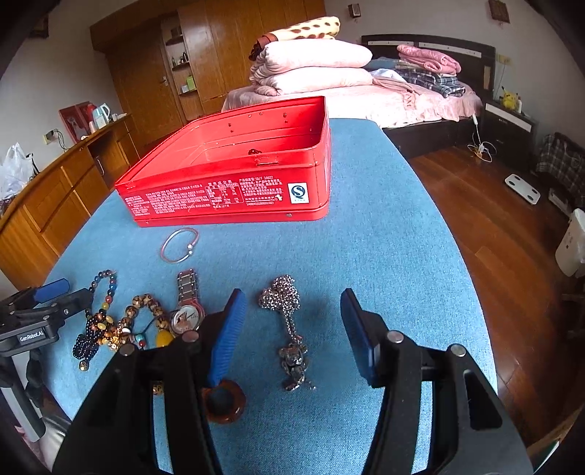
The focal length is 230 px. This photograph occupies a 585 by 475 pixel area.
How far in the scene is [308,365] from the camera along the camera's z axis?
115mm

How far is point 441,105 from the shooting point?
107.3cm

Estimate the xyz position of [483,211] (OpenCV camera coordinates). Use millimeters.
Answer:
(1007, -151, 867)

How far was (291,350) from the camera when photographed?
11.8 cm

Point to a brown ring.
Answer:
[222, 402]

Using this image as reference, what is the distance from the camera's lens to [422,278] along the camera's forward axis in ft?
0.465

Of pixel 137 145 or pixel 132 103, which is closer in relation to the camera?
pixel 137 145

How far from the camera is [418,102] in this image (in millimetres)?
1015

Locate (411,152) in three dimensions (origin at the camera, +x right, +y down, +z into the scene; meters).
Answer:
(0.769, -0.570, 1.231)

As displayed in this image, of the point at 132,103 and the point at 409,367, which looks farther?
the point at 132,103

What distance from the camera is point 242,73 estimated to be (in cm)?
264.6

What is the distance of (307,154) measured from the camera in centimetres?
15.6

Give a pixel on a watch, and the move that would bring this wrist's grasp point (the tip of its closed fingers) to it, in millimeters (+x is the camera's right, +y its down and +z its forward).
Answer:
[189,302], offset (-78, 10, 20)

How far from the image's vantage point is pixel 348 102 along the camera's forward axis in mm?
906

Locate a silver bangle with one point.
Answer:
(180,243)

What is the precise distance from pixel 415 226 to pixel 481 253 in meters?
0.872

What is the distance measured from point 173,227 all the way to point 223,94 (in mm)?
3453

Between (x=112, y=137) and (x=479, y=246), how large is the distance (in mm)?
2588

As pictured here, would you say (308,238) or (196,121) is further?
(196,121)

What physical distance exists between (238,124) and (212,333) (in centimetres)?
37.7

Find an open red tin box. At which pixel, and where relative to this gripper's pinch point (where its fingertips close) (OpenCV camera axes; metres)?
(233, 182), offset (-0.052, -0.085, 0.053)
